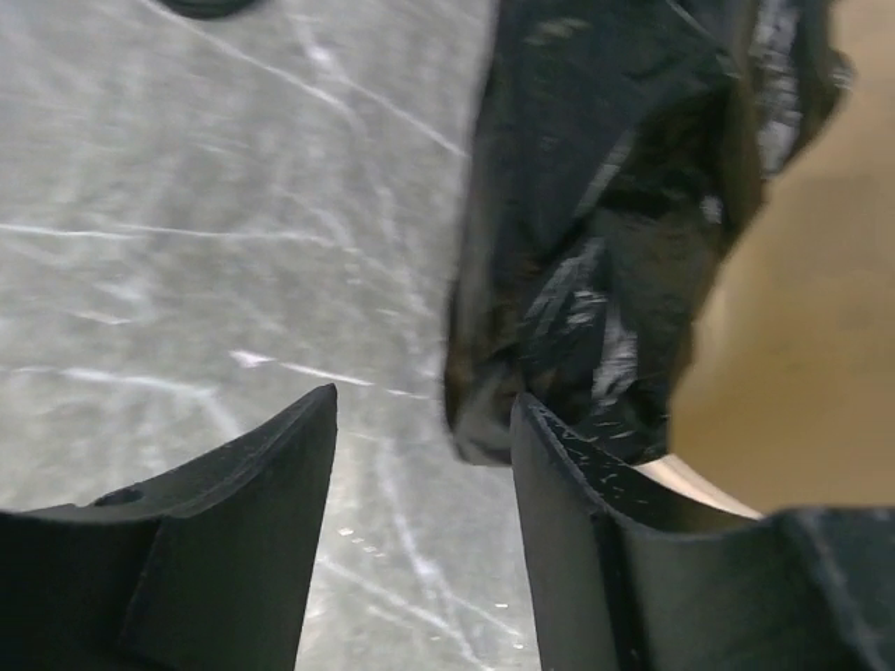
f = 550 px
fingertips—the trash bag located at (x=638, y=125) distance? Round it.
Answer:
Estimated at 0.09 metres.
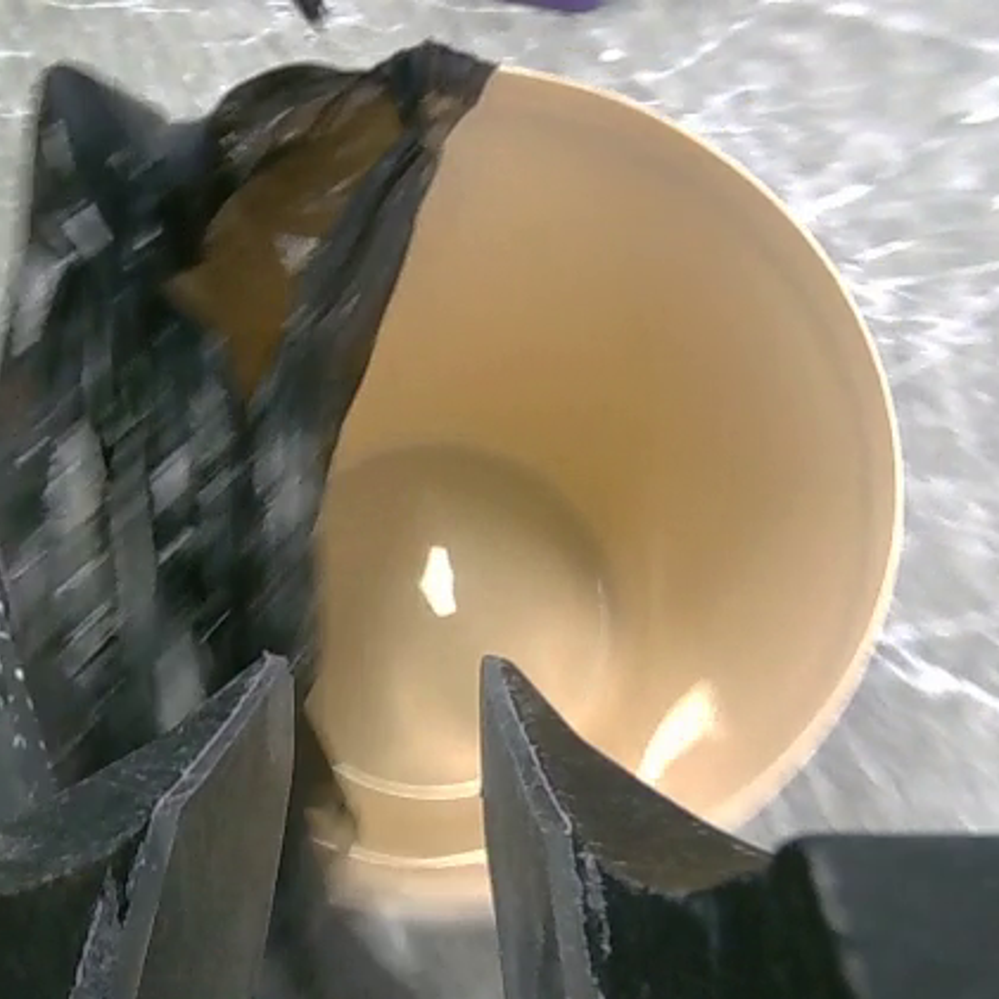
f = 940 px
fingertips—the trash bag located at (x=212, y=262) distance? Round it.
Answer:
Estimated at 0.13 metres.
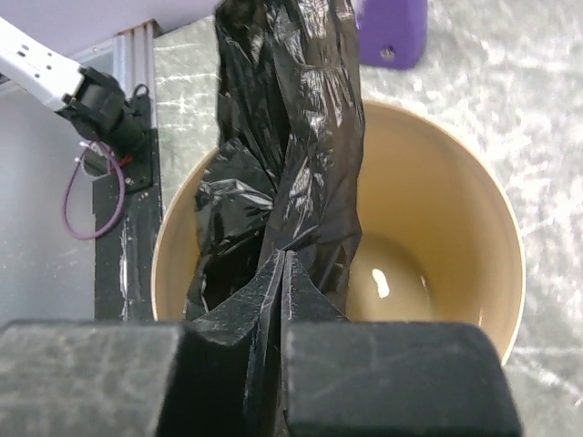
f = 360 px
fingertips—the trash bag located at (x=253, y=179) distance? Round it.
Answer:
Estimated at 0.08 metres.
